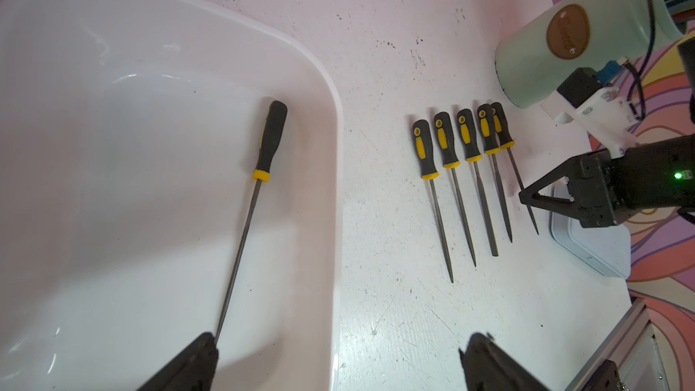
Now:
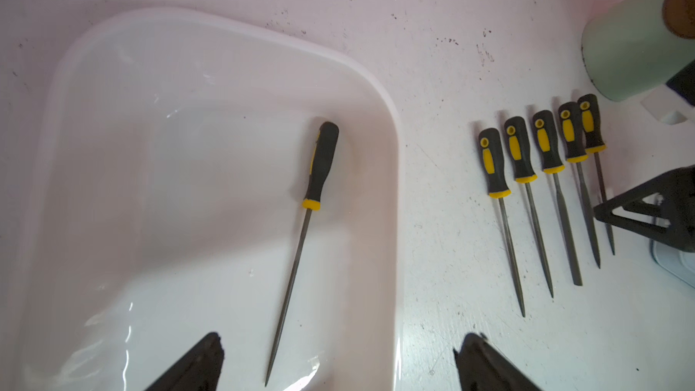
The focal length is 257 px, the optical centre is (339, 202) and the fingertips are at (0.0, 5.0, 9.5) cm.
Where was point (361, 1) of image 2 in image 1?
[309, 0]
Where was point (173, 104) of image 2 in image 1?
[121, 72]
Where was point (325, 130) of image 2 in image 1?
[274, 108]
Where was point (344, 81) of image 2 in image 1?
[294, 65]
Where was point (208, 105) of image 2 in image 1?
[158, 77]
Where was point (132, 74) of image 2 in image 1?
[78, 33]
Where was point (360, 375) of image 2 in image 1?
[309, 335]
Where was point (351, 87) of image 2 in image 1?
[300, 71]
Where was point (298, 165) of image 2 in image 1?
[249, 140]
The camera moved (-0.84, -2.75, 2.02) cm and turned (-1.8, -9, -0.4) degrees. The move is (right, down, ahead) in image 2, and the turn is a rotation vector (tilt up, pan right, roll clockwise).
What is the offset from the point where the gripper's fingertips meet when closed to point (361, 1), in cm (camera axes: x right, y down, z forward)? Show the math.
In image 1: (309, 0)
Lens distortion: small, but non-square pixels can throw off triangulation
Depth by eye: about 23.1 cm
Right of the camera: about 2.0 cm
Down from the camera: about -16.9 cm
From the fingertips = (right, down, depth) - fingertips = (2.0, -16.9, 23.1) - (0.0, 5.0, 9.5) = (2.0, -21.9, 13.6) cm
Is that point where the fingertips would close? no
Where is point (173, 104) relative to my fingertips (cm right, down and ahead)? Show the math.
In image 1: (121, 72)
Lens distortion: small, but non-square pixels can throw off triangulation
Depth by eye: about 17.0 cm
Right of the camera: about -11.0 cm
Down from the camera: about -6.1 cm
From the fingertips = (right, down, depth) - fingertips = (-11.0, -6.1, 17.0) - (0.0, 5.0, 9.5) = (-11.0, -11.1, 7.5) cm
Is that point where the fingertips would close? no
